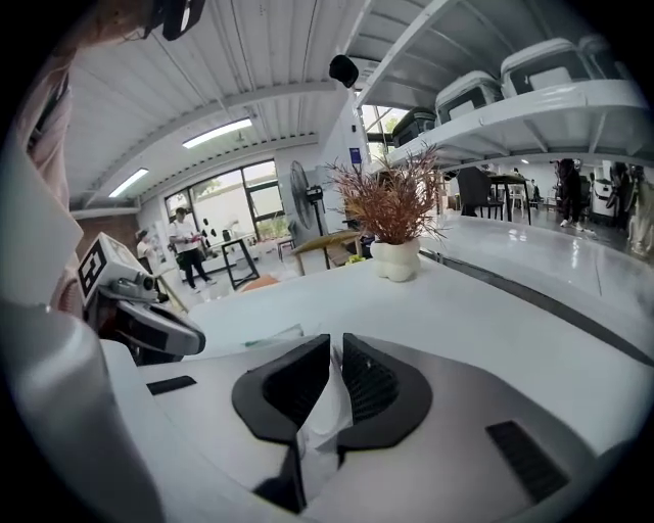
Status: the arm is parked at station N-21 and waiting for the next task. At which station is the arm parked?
The arm is parked at station N-21.
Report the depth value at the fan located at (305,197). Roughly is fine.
1.5 m
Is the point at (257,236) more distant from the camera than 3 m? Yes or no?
yes
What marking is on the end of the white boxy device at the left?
A black square-shaped symbol
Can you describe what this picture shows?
A fisheye view over a gripper's black fingers shows a white counter with a vase of dried reddish plants, in a bright room with people in the background.
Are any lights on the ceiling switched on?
Yes, long ceiling lights are lit.
